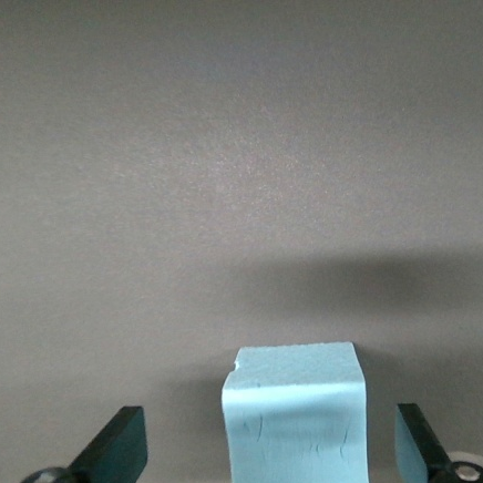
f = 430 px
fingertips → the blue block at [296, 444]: 1 cm.
